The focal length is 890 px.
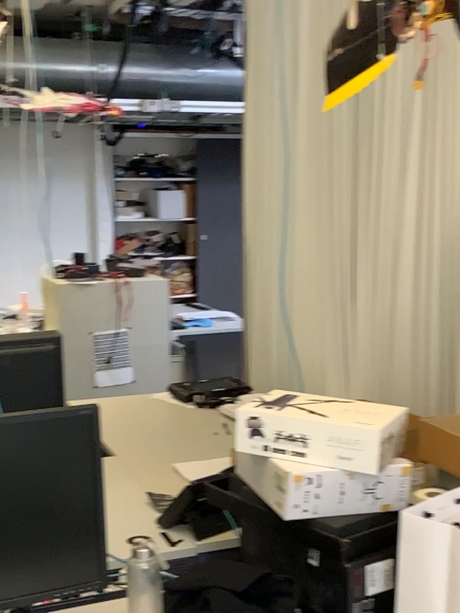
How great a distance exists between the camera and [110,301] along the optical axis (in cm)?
469

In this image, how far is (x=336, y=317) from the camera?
3.46 meters

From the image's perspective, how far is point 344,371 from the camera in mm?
3397

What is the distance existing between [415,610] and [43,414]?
785 millimetres

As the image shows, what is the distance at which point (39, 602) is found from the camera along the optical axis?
1661 millimetres

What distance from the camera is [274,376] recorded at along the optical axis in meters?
3.93

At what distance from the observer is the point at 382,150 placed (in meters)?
3.02

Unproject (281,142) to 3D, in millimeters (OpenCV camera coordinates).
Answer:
(217, -684, 3777)

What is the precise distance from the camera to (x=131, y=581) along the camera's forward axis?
2.02 metres

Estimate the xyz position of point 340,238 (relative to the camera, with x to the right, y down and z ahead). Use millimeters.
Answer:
(415, -254, 3372)

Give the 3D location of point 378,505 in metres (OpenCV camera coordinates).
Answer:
(0.29, 0.39, 1.73)

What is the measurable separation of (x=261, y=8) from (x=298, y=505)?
8.93 feet

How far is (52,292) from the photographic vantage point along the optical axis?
4623 millimetres

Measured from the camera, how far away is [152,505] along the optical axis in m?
2.50

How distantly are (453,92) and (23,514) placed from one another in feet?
5.89
